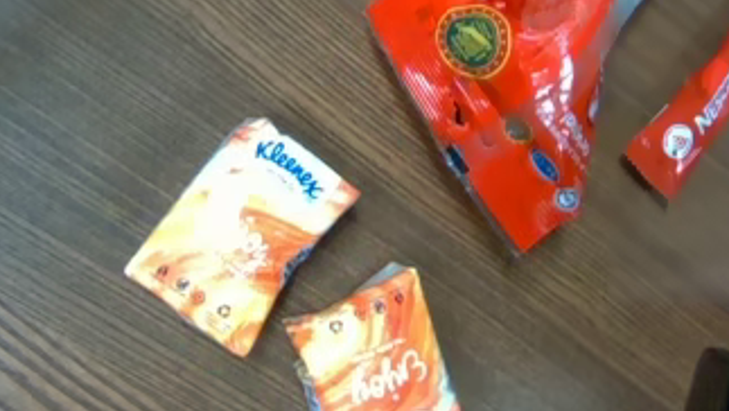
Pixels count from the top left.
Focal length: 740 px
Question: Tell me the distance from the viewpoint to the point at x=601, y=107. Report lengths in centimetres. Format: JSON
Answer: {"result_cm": 33.4}

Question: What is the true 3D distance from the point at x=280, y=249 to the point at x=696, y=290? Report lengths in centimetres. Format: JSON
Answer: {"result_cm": 20.1}

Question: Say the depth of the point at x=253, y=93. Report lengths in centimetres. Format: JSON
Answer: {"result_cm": 28.6}

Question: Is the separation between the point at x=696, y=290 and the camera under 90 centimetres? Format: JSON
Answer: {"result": true}

